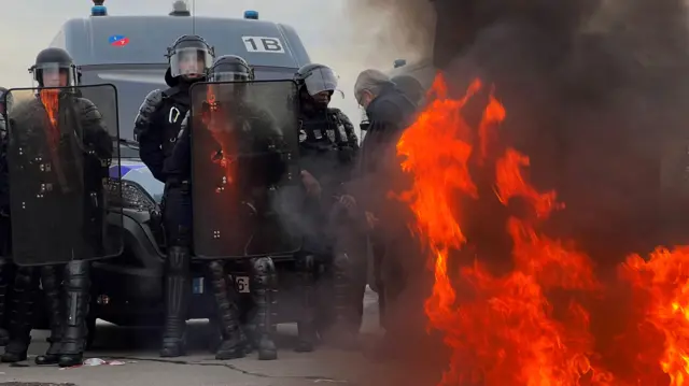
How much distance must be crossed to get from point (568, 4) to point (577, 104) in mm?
484

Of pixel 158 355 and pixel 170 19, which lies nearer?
pixel 158 355

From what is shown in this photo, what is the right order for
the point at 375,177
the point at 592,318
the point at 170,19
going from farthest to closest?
the point at 170,19 > the point at 375,177 > the point at 592,318

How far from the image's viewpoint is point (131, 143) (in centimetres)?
868

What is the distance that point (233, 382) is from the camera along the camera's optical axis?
652 centimetres

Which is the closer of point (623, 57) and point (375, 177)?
point (623, 57)

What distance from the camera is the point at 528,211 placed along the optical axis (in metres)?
5.16

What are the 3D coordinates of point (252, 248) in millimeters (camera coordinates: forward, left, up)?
(7520, 617, -375)

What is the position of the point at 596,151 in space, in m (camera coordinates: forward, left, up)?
(5.12, -1.15, 0.19)

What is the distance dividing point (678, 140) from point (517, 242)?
2.90 feet

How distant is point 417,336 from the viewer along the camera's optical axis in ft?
21.1

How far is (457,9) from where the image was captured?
5.52m

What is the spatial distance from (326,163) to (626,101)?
319 centimetres

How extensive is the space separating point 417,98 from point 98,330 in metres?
4.11

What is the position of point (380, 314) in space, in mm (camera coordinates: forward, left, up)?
(8078, -260, -876)

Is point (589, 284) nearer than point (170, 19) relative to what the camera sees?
Yes

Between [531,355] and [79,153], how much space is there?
355cm

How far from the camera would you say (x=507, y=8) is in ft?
17.4

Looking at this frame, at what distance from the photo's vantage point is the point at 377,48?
6031mm

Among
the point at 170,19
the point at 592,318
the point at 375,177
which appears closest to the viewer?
the point at 592,318

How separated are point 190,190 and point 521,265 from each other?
298 centimetres

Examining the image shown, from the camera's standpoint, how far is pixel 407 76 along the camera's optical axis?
6.26 metres

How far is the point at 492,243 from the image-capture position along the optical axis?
5258 millimetres
